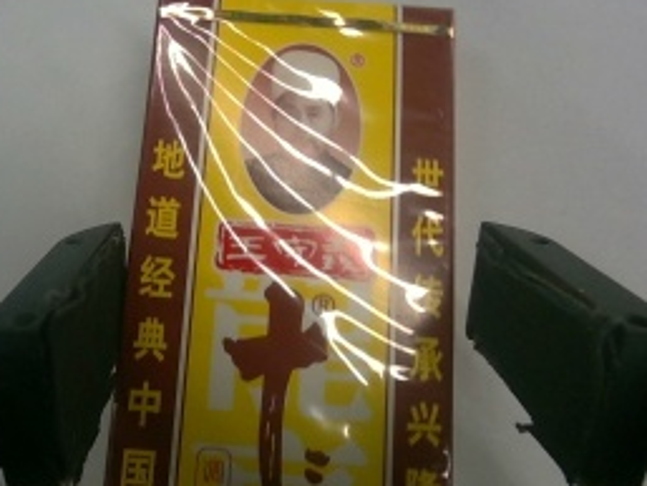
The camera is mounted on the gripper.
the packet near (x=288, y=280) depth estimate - 9 centimeters
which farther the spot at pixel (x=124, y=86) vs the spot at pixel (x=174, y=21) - the spot at pixel (x=124, y=86)
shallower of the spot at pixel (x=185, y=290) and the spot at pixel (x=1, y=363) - the spot at pixel (x=1, y=363)
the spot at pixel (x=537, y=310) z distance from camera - 8 centimeters
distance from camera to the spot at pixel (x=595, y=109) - 14 centimeters
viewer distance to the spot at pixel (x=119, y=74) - 13 centimeters
